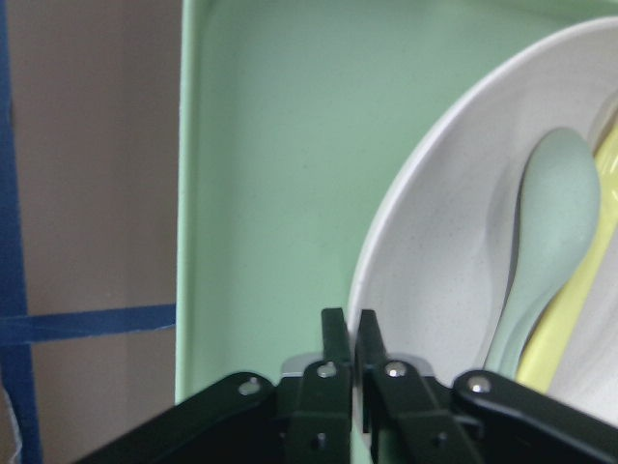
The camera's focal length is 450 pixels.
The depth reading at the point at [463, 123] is 15.4 centimetres.
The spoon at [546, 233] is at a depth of 18.2 centimetres.
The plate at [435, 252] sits 17.7 centimetres from the camera.
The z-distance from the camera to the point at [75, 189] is 16.6 centimetres.
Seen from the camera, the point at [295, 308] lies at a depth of 19.1 centimetres.
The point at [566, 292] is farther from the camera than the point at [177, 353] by 2.7 centimetres.
